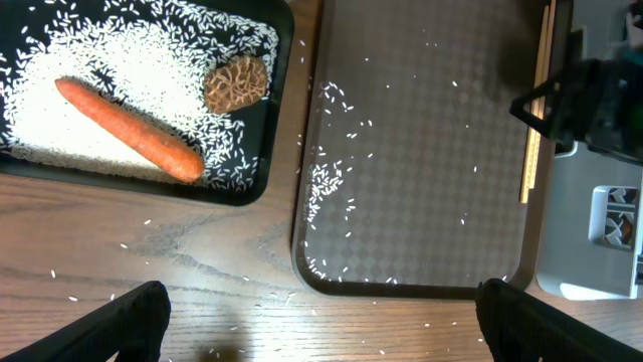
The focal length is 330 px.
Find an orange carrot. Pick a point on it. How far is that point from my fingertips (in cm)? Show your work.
Where the fingertips would meet: at (320, 297), depth ~ 9.5 cm
Orange carrot: at (159, 147), depth ~ 27.4 cm
Ahead = object depth - fingertip depth = 27.4 - 9.5 = 17.9 cm
Right of the fingertips ~ -13.8 cm
Down from the fingertips ~ -6.2 cm
Distance = sqrt(ahead**2 + right**2 + down**2) = sqrt(17.9**2 + (-13.8)**2 + (-6.2)**2) = 23.4 cm
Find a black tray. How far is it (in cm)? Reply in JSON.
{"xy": [262, 129], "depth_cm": 31.8}
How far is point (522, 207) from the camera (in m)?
0.40
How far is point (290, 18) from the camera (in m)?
0.32
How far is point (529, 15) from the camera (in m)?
0.39
